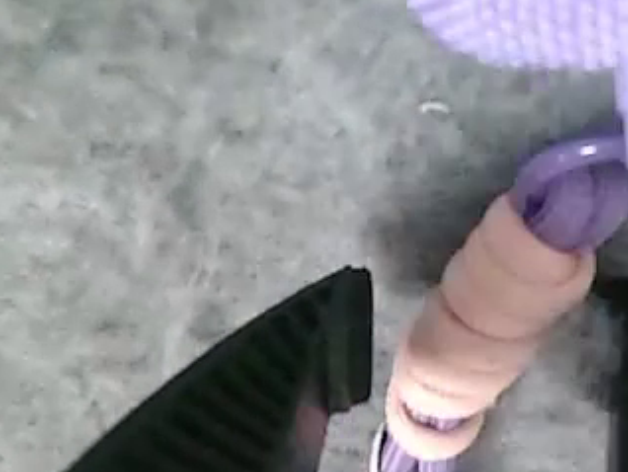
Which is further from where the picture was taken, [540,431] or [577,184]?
[540,431]

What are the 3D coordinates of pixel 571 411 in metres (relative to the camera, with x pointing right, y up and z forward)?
(0.039, -0.027, 0.135)

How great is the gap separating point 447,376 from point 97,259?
5.6 cm

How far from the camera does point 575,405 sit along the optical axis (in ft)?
0.442

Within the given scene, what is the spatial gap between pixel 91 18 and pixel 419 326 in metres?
0.055

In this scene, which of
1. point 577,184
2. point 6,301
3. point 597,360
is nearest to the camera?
point 577,184

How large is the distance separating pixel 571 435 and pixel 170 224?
0.069 metres

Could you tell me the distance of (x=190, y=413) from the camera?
4.05 inches

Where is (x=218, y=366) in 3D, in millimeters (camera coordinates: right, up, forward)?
(-11, -15, 110)

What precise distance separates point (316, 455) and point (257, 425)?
1.5 cm

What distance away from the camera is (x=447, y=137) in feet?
0.354

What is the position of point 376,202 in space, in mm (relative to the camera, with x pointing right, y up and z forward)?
(8, 4, 118)

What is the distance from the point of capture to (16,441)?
0.175m

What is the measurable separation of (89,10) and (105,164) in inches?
0.91

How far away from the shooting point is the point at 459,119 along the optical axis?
0.347 ft

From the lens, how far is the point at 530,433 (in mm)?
141

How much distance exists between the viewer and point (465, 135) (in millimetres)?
107

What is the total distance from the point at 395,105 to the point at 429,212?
0.017m

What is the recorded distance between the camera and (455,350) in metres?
0.110

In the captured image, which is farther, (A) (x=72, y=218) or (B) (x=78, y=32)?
(A) (x=72, y=218)

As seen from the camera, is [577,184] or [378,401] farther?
[378,401]

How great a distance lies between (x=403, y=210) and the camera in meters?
0.117

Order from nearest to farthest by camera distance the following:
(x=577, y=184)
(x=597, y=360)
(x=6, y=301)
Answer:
(x=577, y=184)
(x=597, y=360)
(x=6, y=301)
